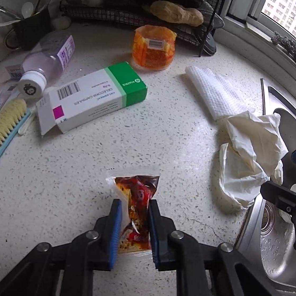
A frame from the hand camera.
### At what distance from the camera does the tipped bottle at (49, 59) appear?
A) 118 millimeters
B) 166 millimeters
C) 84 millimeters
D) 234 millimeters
B)

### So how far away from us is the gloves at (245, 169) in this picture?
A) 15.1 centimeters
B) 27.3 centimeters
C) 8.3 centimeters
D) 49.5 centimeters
A)

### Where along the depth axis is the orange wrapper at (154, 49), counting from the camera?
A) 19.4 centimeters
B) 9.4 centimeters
A)

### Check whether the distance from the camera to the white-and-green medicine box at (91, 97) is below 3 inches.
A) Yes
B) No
B)

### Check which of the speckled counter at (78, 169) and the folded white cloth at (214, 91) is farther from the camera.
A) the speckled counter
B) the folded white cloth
B)

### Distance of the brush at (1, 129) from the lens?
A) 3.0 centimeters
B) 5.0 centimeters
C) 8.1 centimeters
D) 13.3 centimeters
D)

